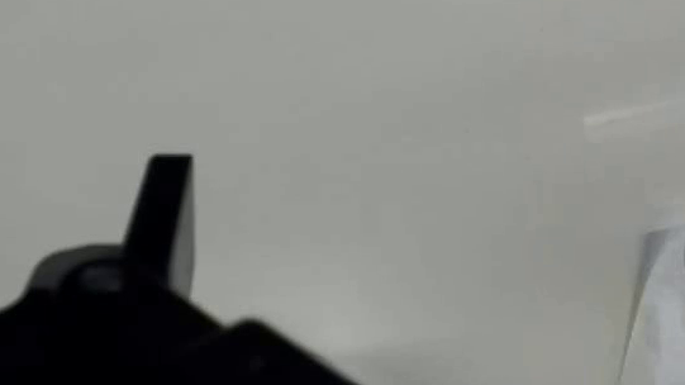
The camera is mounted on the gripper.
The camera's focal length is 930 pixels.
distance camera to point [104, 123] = 39.2 cm
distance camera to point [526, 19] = 39.1 cm
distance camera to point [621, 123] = 41.9 cm
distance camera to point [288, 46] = 38.5 cm
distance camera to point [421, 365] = 46.9 cm
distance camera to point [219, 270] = 43.2 cm
